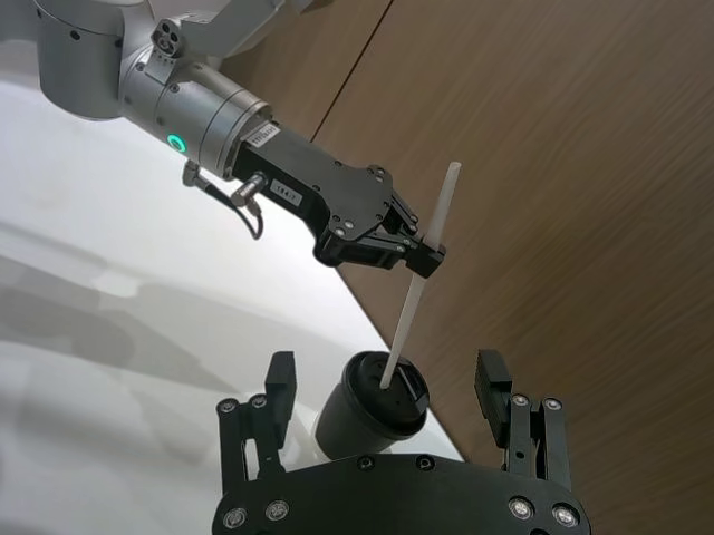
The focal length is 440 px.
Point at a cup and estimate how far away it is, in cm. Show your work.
Position in the image: (368, 411)
Edge pixels: (330, 395), (421, 428)
Size in the image = sqrt((421 - 330)^2 + (428 - 395)^2) = 97 px
Actual size ≈ 8.7 cm
Depth = focal length * actual size / size in the image = 440 * 8.7 / 97 = 39.5 cm
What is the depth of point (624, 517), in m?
0.419
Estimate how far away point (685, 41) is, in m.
0.383
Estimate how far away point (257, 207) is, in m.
0.263
